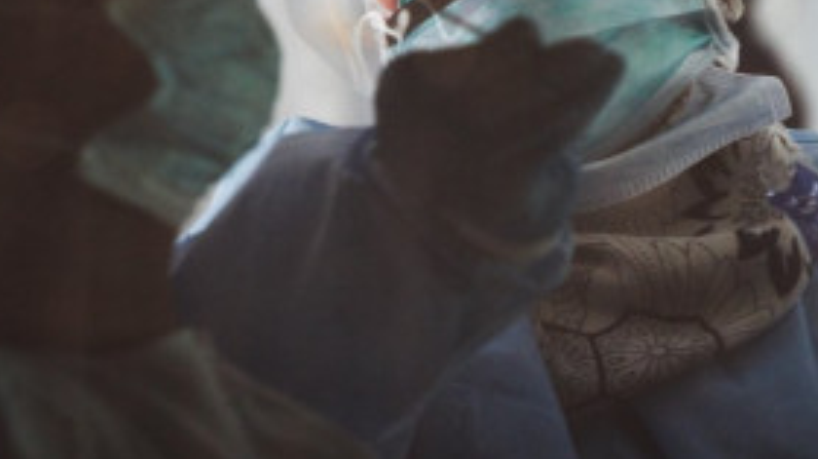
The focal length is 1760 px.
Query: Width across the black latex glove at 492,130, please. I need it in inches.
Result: 3.9
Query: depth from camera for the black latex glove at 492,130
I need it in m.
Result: 0.668
